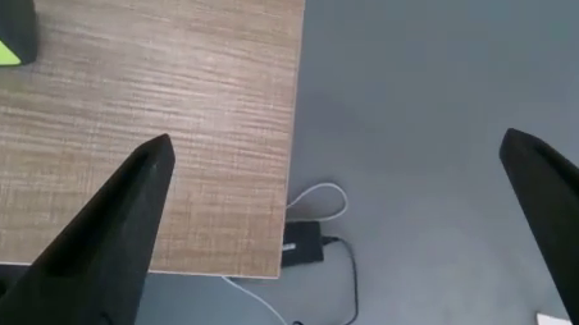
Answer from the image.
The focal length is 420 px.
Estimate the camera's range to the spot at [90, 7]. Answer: about 24.1 centimeters
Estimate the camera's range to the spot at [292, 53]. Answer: about 27.6 centimeters
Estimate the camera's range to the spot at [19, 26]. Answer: about 19.9 centimeters
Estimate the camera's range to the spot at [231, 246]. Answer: about 25.3 centimeters
